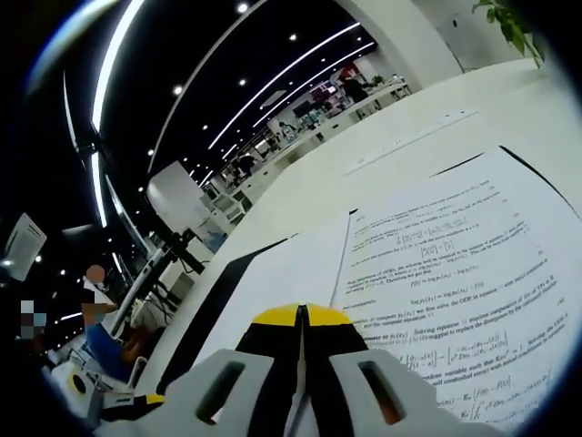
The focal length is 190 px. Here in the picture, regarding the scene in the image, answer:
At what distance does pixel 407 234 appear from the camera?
125 millimetres

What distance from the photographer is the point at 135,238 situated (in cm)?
33.3

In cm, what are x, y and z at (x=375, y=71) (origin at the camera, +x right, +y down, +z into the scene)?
(251.2, -497.3, 445.6)

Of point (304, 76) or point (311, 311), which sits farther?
point (304, 76)

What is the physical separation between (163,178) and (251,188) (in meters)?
2.96

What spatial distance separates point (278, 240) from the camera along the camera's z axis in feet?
1.01

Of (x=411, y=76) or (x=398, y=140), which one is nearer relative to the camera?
(x=398, y=140)

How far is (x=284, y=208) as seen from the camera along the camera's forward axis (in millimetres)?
427

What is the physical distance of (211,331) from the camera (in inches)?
8.28

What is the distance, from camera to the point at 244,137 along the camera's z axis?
18.571 ft

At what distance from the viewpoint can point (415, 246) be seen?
0.11 m

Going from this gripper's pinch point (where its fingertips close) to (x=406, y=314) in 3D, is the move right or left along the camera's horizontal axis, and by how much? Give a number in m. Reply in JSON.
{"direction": "right", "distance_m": 0.054}

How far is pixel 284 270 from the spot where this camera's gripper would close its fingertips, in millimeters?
88

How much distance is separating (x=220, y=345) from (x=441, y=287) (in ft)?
0.71

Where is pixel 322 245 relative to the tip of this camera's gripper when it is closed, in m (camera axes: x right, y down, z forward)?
(0.021, -0.039, 0.071)

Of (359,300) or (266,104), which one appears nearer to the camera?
(359,300)

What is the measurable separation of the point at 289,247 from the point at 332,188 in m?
0.14

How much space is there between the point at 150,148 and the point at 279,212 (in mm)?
4289

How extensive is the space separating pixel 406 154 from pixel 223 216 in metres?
3.33

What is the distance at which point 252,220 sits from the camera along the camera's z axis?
56.0cm

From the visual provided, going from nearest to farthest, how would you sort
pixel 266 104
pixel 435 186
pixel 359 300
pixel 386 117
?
1. pixel 359 300
2. pixel 435 186
3. pixel 386 117
4. pixel 266 104

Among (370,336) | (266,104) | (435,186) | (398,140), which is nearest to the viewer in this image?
(370,336)

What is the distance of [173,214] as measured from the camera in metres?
3.92

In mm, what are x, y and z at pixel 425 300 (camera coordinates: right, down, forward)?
(68, 41, 81)

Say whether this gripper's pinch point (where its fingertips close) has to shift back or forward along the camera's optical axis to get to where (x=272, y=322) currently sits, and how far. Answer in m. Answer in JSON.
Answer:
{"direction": "back", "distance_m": 0.040}

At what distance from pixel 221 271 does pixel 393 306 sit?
36.7 centimetres

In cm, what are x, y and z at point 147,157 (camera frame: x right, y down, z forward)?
(-331.4, -145.8, 307.8)
